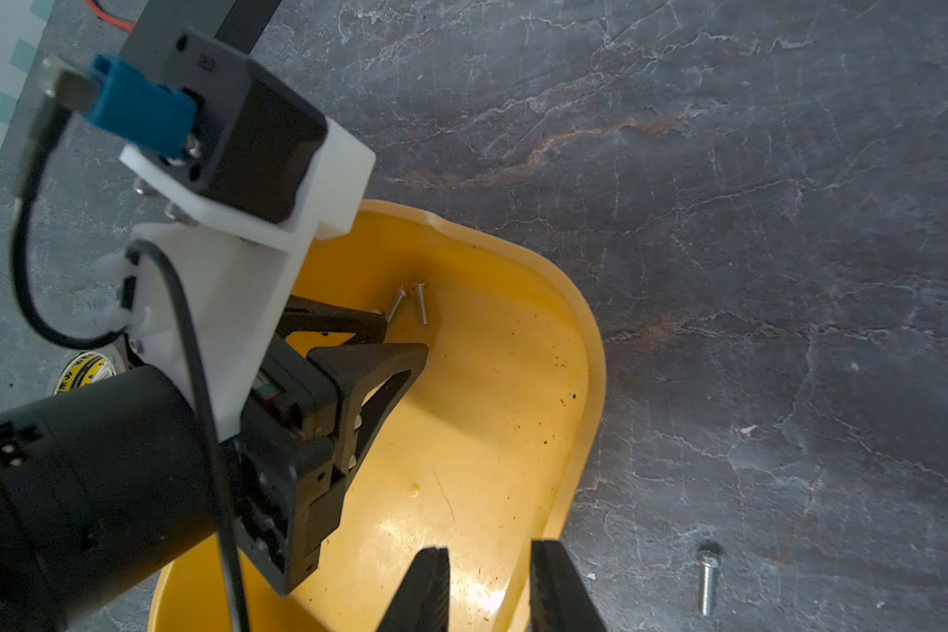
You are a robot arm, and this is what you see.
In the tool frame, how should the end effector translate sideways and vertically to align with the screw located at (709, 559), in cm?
Move 9.3 centimetres right and 7.4 centimetres down.

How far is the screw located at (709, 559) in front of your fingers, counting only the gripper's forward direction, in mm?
Still 62 millimetres.

